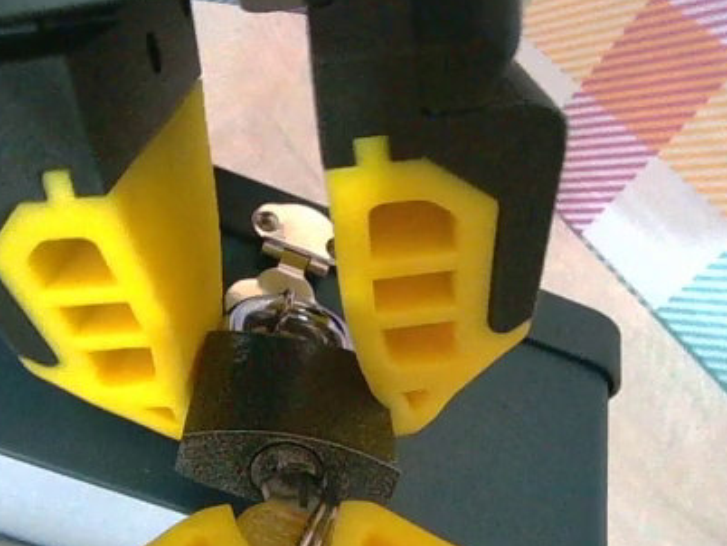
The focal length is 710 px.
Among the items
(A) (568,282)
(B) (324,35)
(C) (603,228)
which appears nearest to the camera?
(B) (324,35)

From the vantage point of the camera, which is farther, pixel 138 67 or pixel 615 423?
pixel 615 423

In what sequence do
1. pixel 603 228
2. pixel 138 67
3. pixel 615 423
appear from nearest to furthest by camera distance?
1. pixel 138 67
2. pixel 615 423
3. pixel 603 228

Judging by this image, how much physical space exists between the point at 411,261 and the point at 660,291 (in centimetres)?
54.5

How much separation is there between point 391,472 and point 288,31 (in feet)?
1.873

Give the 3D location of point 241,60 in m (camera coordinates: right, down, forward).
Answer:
(-0.095, -0.164, 0.543)

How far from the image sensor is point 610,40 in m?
0.590

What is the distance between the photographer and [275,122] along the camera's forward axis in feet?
1.643

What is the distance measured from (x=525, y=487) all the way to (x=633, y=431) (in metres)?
0.331

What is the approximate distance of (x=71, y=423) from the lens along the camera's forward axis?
0.129m

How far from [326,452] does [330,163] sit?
0.158ft

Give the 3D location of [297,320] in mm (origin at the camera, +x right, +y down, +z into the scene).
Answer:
(-12, 9, 126)

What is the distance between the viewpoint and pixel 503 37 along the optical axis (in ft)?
0.210

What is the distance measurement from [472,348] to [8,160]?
0.208ft

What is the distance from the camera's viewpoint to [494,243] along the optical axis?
84 mm

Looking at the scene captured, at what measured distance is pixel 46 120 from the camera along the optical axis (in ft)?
0.228

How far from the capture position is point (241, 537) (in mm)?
80

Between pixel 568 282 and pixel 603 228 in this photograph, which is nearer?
pixel 568 282

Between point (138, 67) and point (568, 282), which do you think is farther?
point (568, 282)

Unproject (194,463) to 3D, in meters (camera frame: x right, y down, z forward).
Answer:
(-0.026, 0.029, 0.107)

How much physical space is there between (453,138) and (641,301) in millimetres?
556

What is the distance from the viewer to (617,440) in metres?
0.436

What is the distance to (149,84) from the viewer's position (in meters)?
0.092
